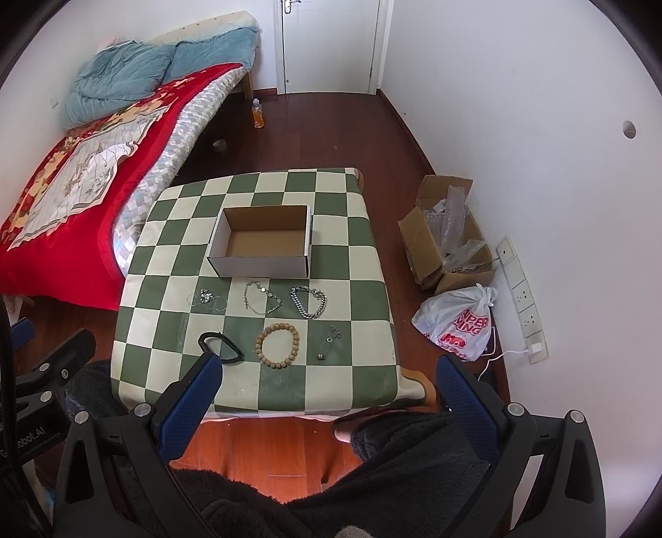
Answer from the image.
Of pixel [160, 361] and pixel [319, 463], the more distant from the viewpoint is pixel [319, 463].
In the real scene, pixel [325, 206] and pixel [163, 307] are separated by 42.7cm, point to point.
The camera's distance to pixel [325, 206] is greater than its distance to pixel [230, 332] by 15.2cm.
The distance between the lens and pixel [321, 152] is 144.1cm.
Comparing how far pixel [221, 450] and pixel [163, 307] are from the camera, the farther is pixel [221, 450].
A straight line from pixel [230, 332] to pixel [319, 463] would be 57.9cm long.
